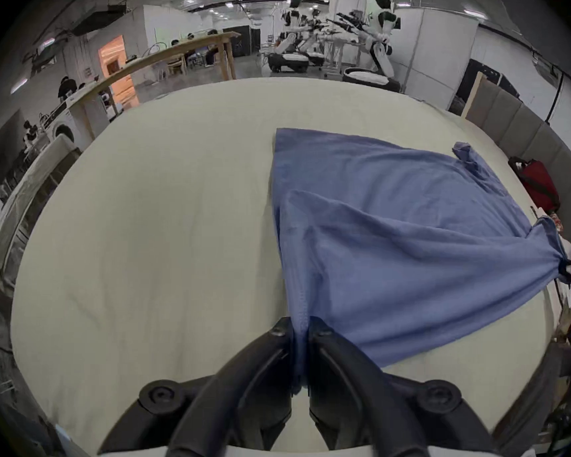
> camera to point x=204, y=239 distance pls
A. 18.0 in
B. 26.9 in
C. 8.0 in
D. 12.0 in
C
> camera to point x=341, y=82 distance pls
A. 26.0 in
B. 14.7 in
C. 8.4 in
A
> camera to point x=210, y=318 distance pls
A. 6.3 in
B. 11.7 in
A
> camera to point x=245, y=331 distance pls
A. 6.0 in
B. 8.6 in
A
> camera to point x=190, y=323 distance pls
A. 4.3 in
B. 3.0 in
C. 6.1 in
C
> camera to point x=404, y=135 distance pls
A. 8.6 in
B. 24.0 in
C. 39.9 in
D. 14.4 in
D
